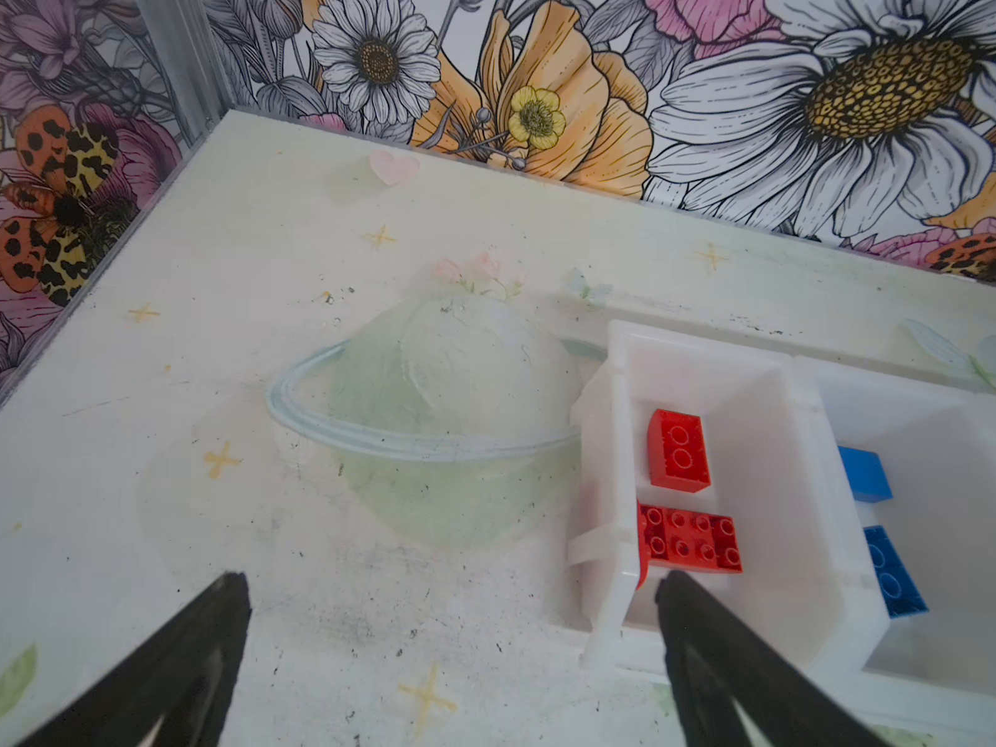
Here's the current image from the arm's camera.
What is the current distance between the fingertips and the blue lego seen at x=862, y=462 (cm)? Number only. 37.0
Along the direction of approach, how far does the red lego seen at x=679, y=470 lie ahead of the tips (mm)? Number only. 163
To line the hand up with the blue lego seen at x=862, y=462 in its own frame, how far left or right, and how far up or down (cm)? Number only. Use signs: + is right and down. (30.3, 11.4)
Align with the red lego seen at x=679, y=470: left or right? right
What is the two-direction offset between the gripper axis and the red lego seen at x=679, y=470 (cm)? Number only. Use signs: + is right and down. (15.7, 10.6)
